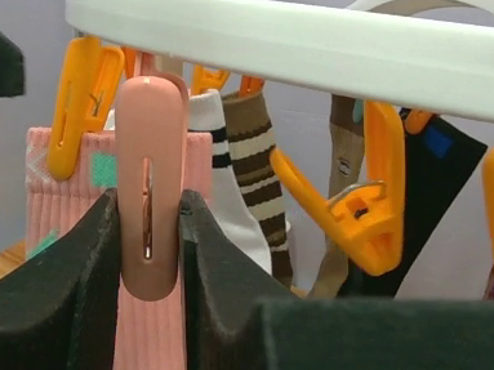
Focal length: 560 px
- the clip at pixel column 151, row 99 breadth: 15 millimetres
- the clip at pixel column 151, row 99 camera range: 126 millimetres
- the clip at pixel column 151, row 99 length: 56 millimetres
